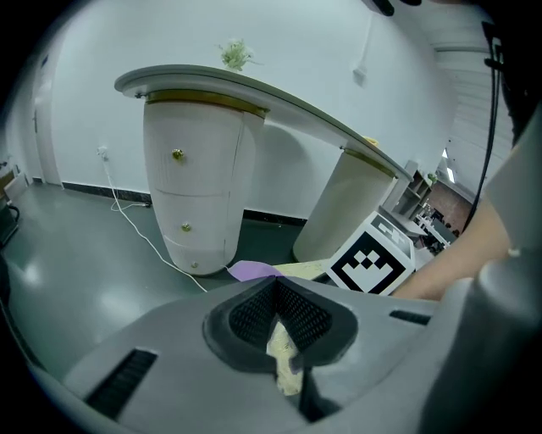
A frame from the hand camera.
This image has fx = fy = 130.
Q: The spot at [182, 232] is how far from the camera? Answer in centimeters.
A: ~37.2cm
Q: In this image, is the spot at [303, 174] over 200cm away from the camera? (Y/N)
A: N
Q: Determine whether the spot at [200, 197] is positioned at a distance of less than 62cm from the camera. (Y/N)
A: Y
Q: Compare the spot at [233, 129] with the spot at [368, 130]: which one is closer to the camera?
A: the spot at [233, 129]
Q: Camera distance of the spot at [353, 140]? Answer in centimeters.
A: ~28.8cm
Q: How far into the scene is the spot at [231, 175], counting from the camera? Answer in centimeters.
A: ~34.6cm
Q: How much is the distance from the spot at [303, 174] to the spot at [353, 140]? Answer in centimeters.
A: ~60.9cm
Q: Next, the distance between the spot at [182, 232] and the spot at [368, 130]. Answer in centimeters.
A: ~130.9cm
